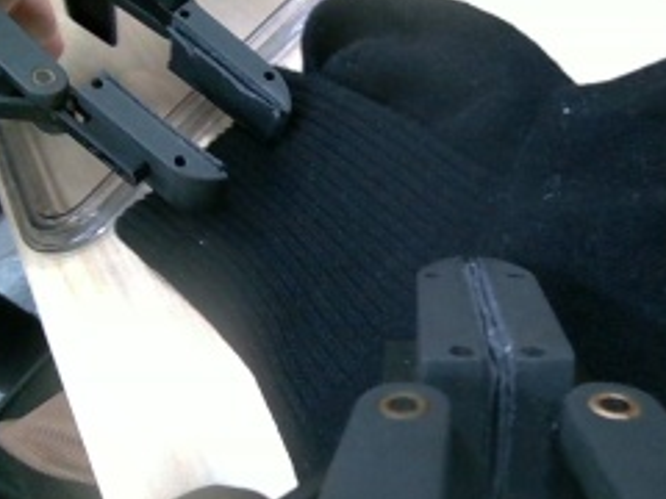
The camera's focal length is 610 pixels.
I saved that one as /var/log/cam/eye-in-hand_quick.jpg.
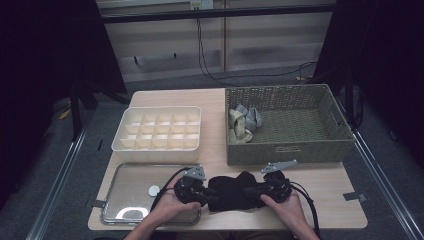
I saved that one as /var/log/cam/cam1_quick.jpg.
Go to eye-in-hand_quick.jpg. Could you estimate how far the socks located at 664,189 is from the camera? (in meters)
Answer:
approx. 0.089 metres
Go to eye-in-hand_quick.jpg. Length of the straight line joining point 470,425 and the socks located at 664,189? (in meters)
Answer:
approx. 0.049 metres
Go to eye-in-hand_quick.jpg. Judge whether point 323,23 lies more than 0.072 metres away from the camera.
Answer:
yes
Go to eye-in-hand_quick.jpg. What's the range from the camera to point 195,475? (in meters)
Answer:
approx. 0.149 metres
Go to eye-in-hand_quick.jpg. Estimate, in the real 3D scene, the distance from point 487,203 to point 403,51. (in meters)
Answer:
approx. 0.063 metres
